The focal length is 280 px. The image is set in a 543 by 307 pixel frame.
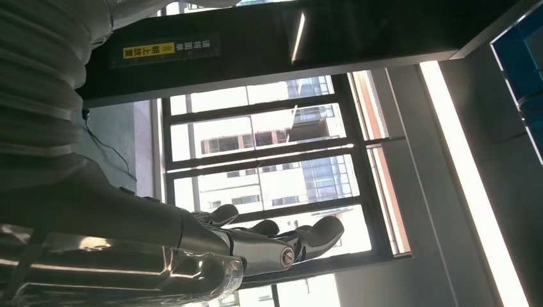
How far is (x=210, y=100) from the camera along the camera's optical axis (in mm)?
3363

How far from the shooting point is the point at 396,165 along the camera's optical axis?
290.7 centimetres

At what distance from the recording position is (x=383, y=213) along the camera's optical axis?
2822 mm

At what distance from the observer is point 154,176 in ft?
9.707

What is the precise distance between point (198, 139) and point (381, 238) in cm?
226.1

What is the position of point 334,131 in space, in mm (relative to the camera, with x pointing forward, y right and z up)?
(3154, 730, 293)

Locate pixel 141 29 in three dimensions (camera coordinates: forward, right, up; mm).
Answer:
(486, -230, 228)

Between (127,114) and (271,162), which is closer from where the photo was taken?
(127,114)

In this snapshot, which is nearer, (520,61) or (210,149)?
(520,61)

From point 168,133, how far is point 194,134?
33.1cm

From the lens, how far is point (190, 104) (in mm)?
3357

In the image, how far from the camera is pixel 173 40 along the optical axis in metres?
0.484

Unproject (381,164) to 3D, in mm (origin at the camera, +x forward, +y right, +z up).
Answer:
(2975, 1203, -83)

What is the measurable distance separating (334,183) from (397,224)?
2.418 feet

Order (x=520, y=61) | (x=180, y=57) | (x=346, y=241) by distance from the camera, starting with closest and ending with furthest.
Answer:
(x=180, y=57)
(x=520, y=61)
(x=346, y=241)

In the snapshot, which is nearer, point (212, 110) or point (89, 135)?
point (89, 135)

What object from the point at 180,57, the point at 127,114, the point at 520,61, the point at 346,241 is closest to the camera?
the point at 180,57

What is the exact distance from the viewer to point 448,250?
2.425 meters

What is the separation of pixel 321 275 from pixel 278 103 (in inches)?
76.54

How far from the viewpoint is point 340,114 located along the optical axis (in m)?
3.201

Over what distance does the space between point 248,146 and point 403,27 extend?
2.728m

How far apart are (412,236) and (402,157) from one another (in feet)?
2.678

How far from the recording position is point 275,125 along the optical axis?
322.0 cm
